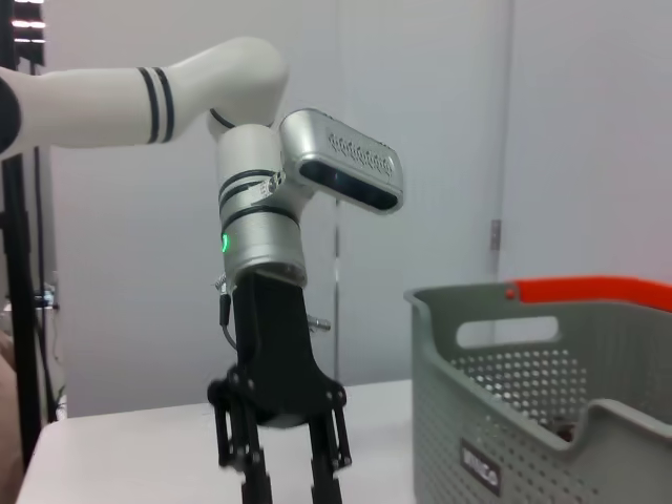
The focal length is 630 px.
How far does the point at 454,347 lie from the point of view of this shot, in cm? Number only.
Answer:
62.6
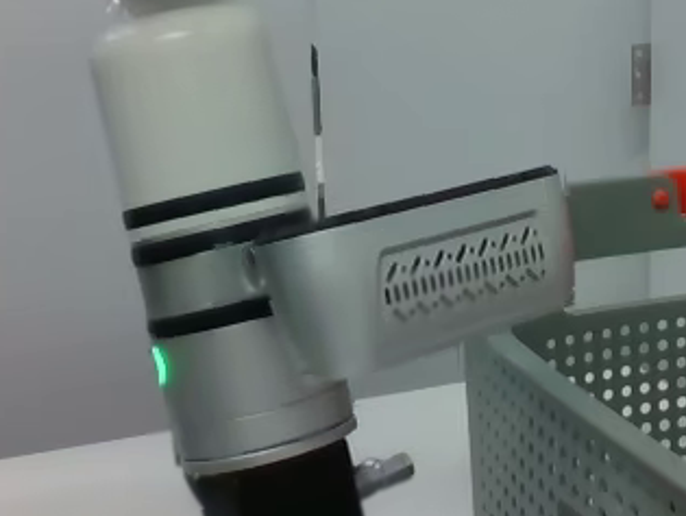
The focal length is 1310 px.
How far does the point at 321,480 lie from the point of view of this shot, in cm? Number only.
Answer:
42.9
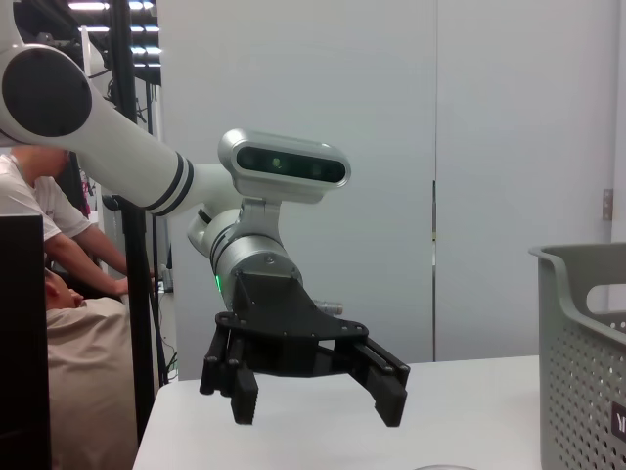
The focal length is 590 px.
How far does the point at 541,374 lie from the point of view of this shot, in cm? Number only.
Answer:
49.1
